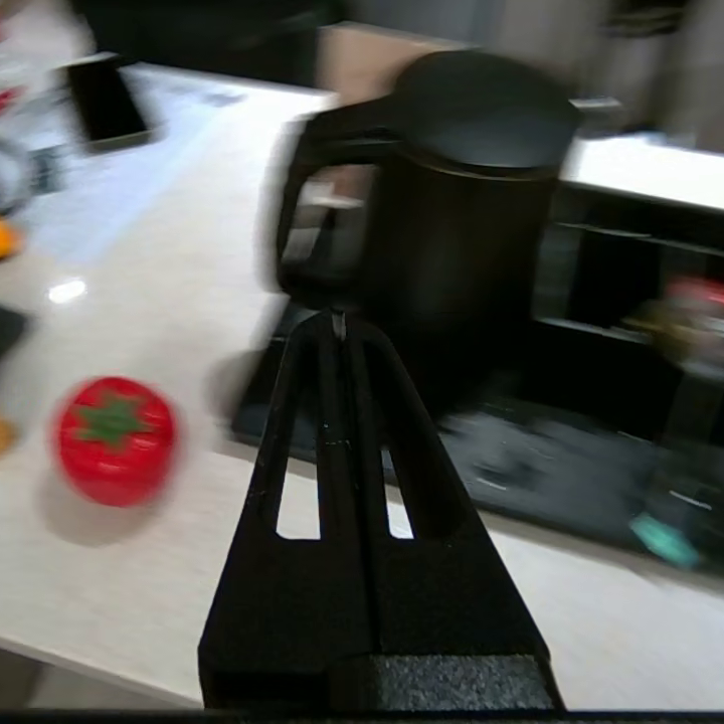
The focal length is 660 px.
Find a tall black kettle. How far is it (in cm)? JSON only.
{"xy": [462, 139], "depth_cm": 32.5}
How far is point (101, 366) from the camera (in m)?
0.481
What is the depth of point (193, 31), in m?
0.785
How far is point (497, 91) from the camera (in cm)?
34.4
